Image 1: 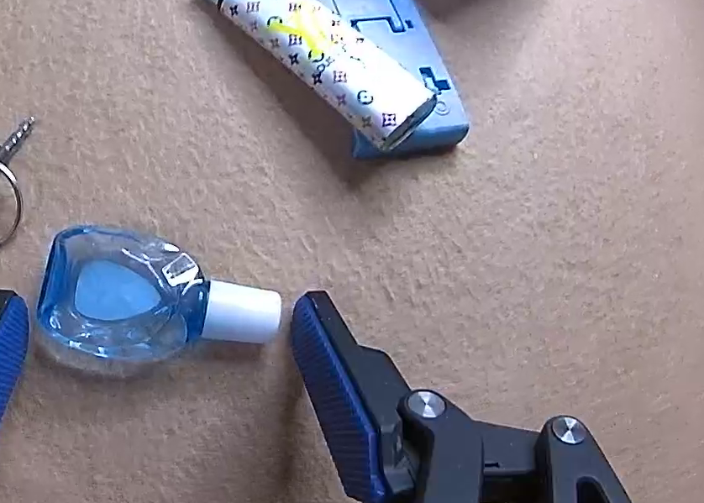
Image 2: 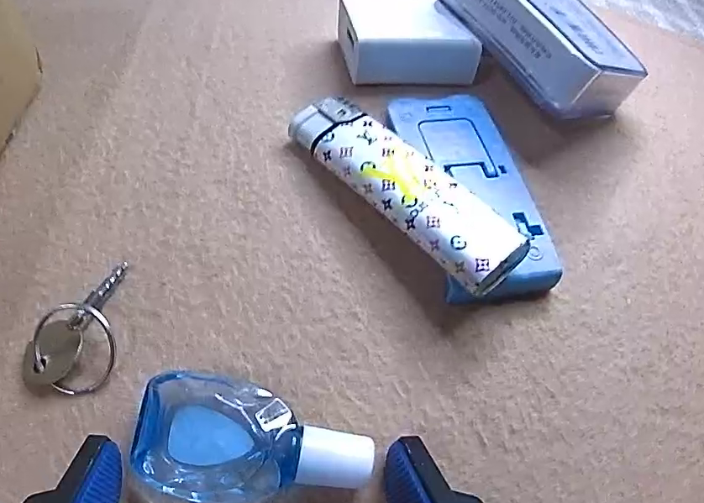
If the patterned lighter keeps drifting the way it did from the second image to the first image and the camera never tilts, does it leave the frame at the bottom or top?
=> top
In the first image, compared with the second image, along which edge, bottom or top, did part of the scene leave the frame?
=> top
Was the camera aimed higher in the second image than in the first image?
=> yes
